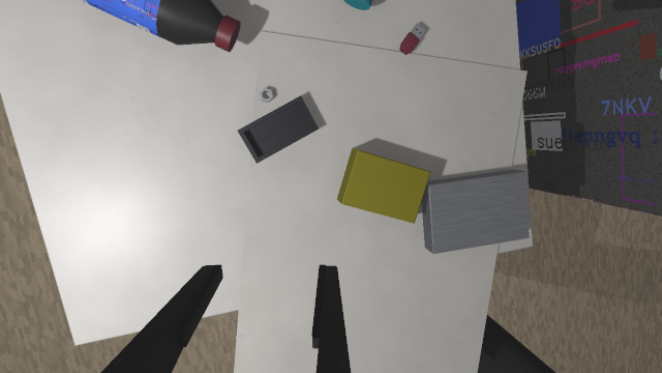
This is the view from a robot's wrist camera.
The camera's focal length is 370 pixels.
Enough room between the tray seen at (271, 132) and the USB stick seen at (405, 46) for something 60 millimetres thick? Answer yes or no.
Yes.
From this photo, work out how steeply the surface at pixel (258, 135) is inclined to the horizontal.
0°.
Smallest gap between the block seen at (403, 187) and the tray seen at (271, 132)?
43 millimetres.
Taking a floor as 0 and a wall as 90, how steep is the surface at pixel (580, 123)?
90°.
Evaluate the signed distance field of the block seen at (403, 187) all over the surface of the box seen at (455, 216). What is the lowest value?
5 millimetres.
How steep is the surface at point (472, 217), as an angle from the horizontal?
0°.
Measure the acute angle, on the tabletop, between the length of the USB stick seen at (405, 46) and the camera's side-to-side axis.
54°.
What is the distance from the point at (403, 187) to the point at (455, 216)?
73 millimetres.
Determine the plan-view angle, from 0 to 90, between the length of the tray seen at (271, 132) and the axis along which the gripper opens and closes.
28°.
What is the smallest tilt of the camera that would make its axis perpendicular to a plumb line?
78°.
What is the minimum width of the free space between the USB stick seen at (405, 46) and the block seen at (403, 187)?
113 millimetres.
